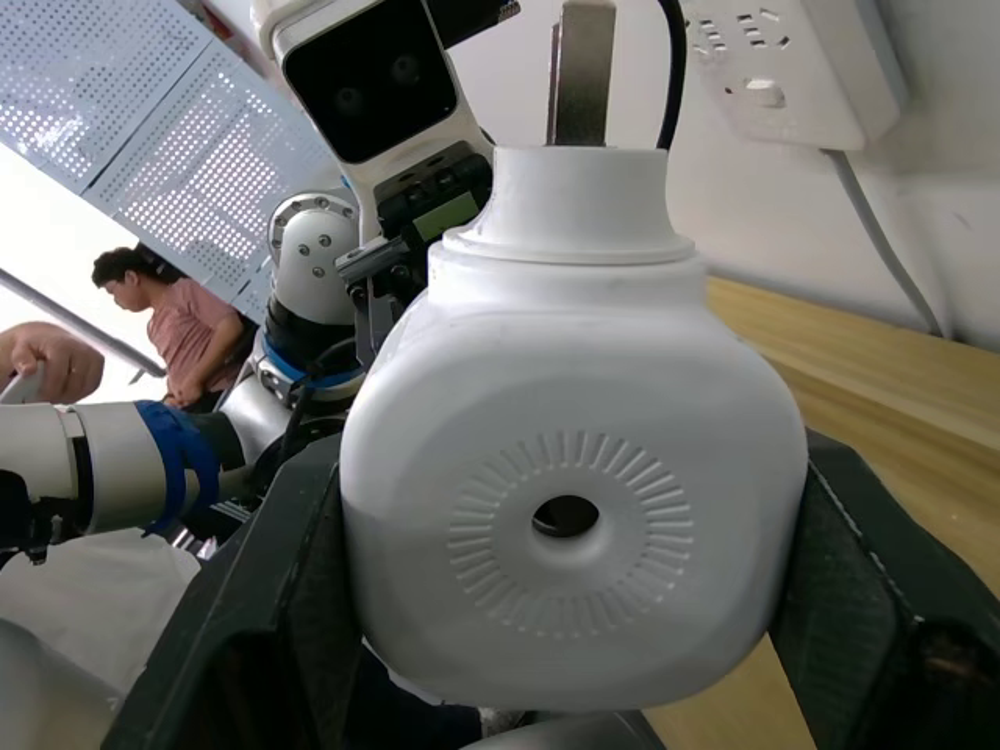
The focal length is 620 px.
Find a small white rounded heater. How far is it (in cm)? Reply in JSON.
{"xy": [574, 461], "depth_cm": 7.2}
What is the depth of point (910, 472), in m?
0.342
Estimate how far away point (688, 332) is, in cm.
7.1
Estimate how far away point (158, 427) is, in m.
0.322
